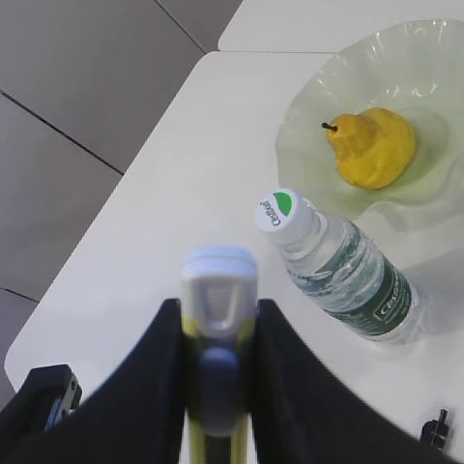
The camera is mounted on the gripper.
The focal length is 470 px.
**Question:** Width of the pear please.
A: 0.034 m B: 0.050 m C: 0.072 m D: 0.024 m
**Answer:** C

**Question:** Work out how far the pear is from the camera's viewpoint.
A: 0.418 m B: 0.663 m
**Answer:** A

